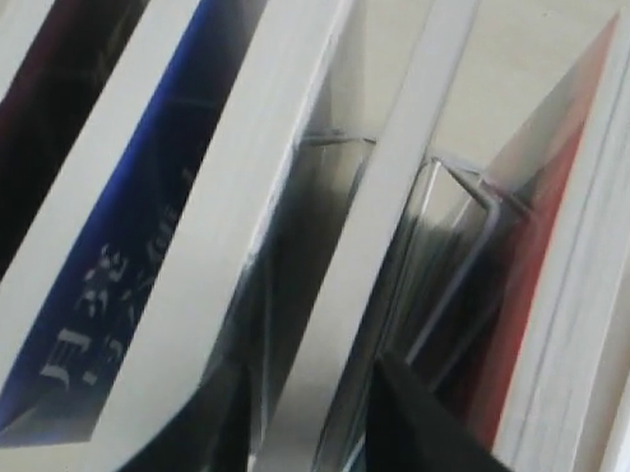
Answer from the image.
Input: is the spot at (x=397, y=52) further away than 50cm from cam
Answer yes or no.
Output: No.
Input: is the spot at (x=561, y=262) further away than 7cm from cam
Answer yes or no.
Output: Yes.
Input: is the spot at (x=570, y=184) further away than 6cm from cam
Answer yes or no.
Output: Yes.
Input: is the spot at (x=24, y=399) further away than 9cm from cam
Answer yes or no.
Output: Yes.
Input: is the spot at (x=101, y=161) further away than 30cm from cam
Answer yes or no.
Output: No.
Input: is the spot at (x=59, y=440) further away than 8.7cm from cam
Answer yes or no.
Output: Yes.
